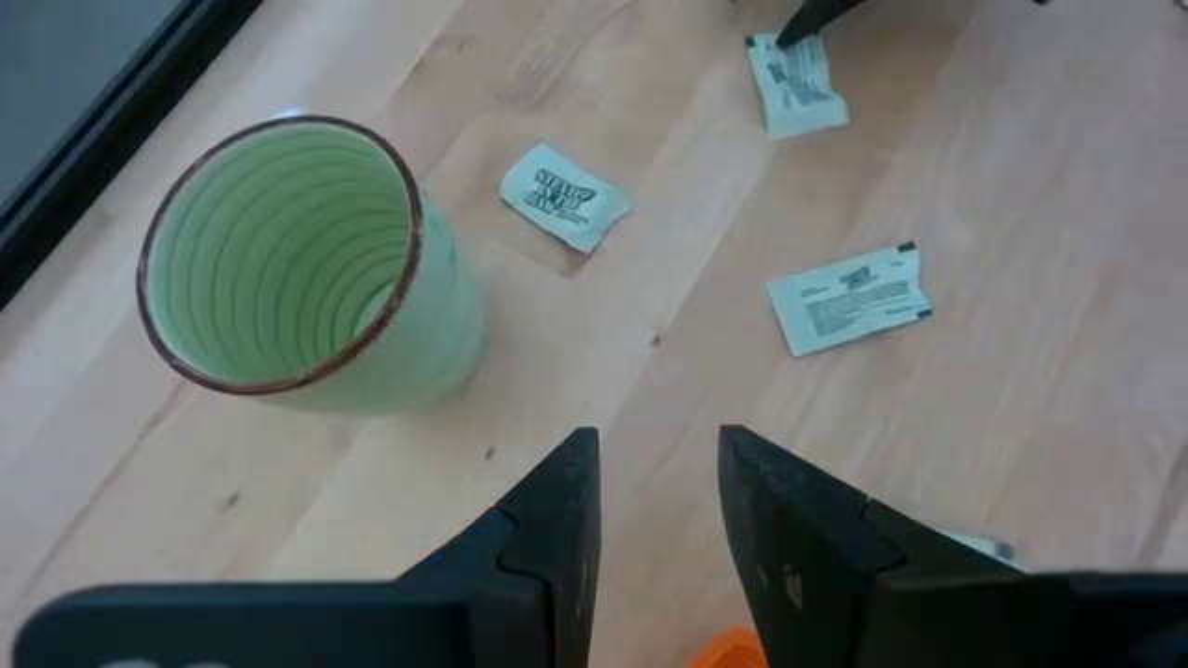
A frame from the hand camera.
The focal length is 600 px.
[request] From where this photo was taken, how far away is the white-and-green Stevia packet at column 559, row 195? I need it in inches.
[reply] 11.0 inches.
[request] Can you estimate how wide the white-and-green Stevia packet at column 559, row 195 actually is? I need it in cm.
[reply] I'd say 3.4 centimetres.
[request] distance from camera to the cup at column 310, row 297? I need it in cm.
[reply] The cup at column 310, row 297 sits about 23.8 centimetres away.
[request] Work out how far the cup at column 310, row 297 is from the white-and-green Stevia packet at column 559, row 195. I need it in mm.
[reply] Looks like 116 millimetres.
